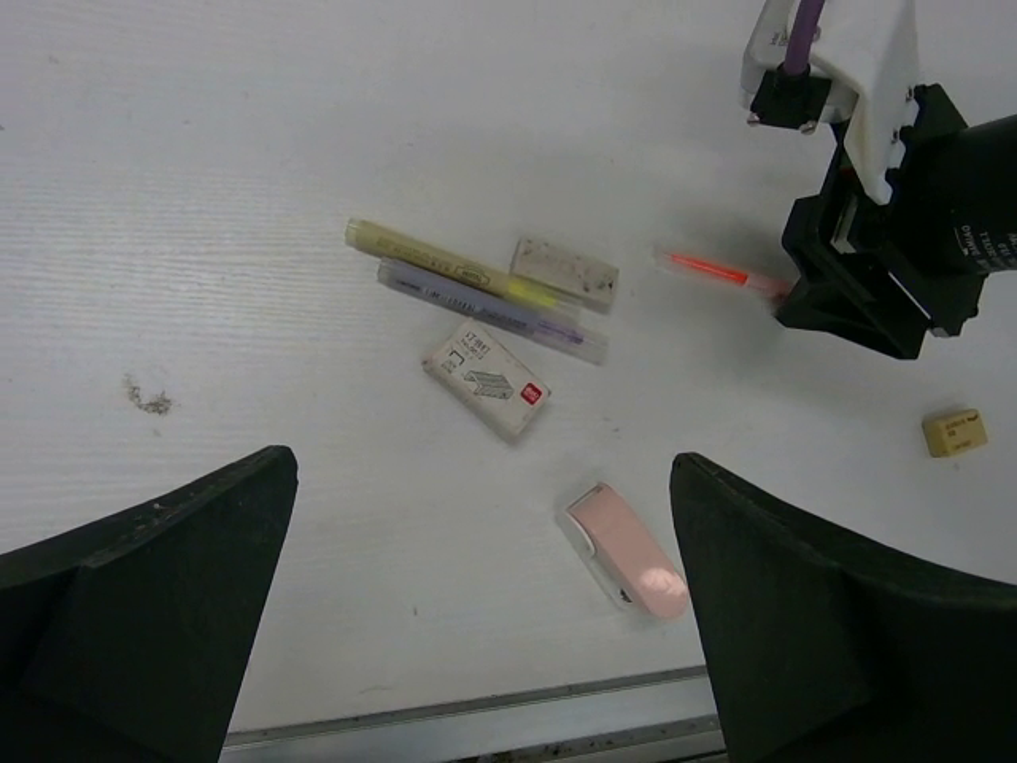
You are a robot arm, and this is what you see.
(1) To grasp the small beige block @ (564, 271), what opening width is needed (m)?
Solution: 0.021m
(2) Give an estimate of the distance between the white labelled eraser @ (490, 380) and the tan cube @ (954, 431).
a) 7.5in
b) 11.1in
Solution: b) 11.1in
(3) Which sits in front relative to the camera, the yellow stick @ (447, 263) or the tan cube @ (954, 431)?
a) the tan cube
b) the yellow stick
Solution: b) the yellow stick
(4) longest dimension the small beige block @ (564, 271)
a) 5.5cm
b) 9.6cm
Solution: a) 5.5cm
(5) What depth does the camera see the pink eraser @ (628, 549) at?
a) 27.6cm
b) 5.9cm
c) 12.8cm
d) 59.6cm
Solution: a) 27.6cm
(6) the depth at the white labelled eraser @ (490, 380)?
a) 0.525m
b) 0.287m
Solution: b) 0.287m
